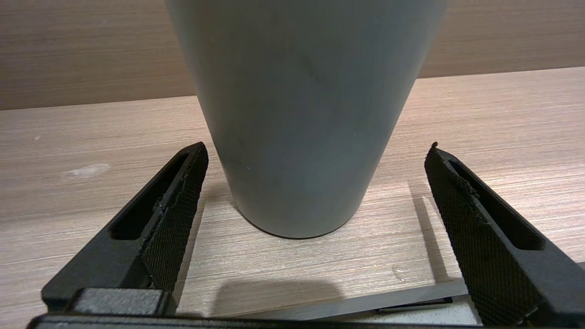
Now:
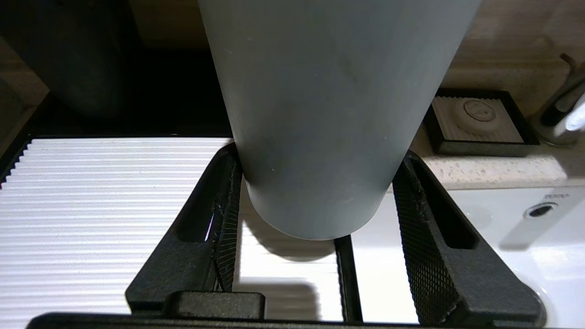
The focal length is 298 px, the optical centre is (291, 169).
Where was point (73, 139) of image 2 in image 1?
out of view
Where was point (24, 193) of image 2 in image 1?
out of view
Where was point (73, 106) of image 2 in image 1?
out of view
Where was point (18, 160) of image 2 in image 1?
out of view
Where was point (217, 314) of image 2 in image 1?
on the gripper
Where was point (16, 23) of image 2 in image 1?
out of view
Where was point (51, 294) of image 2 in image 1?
out of view
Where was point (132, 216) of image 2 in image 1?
out of view
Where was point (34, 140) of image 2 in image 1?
out of view
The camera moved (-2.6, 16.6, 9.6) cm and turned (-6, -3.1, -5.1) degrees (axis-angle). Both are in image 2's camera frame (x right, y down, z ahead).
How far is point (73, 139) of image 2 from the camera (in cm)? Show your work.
In image 1: out of view, so can't triangulate
Depth by eye ≈ 20.5 cm
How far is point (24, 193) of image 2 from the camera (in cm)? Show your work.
In image 1: out of view, so can't triangulate
Depth by eye ≈ 18.1 cm
